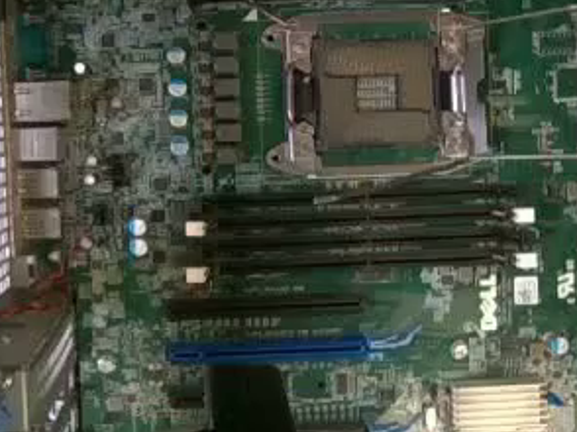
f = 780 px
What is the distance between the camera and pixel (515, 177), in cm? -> 37.4 cm
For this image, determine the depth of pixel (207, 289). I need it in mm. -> 361 mm
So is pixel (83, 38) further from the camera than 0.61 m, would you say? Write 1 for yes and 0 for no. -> 0
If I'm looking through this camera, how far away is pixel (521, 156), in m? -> 0.373 m
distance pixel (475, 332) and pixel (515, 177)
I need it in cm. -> 7.5 cm
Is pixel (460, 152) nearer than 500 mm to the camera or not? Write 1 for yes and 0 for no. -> 1
